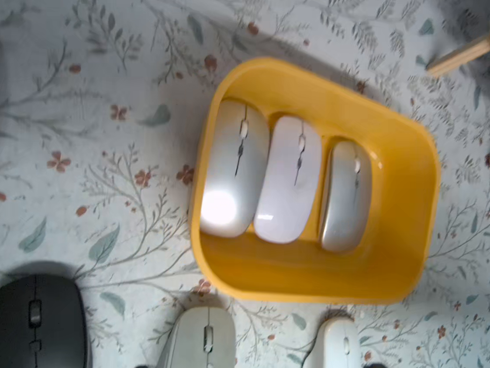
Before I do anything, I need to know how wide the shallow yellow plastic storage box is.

Roughly 162 millimetres

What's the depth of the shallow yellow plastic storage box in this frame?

Roughly 281 millimetres

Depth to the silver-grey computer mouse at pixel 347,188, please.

Roughly 291 millimetres

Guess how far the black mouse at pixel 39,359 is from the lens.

Roughly 191 millimetres

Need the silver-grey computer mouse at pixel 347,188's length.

Roughly 106 millimetres

